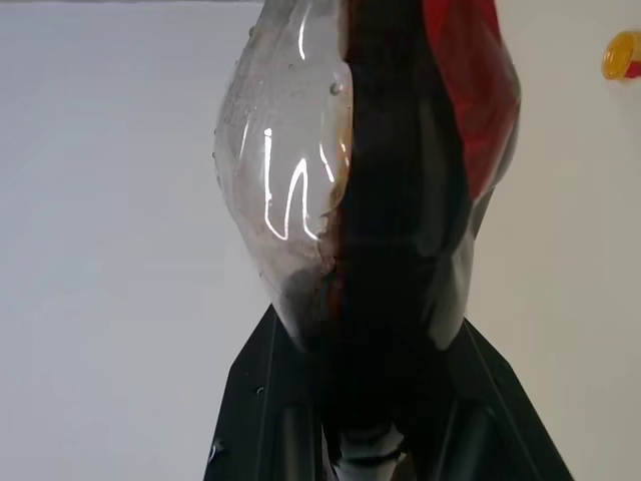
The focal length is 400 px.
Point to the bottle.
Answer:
(371, 200)

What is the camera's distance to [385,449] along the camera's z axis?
0.231 feet

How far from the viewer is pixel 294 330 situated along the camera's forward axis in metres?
0.066

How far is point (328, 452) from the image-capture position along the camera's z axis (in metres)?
0.070

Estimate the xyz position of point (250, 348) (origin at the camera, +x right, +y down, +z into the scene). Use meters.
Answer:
(-0.013, 0.019, 0.071)

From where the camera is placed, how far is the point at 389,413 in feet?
0.222

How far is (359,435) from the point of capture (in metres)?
0.069

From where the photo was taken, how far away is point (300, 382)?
0.065 m

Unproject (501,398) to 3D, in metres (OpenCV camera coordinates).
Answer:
(0.030, 0.026, 0.065)

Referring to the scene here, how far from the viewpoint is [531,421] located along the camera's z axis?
2.46 inches

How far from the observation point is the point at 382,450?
0.231 feet
